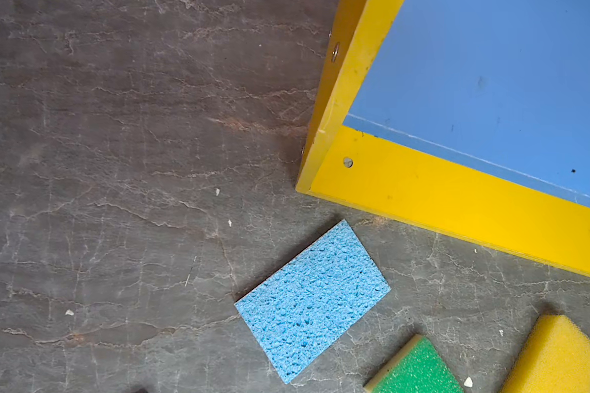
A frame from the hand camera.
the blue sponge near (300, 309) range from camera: 11 in.
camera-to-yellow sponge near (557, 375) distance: 12 in.
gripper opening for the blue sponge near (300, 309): 3 in.
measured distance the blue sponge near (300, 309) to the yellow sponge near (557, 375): 10 in.
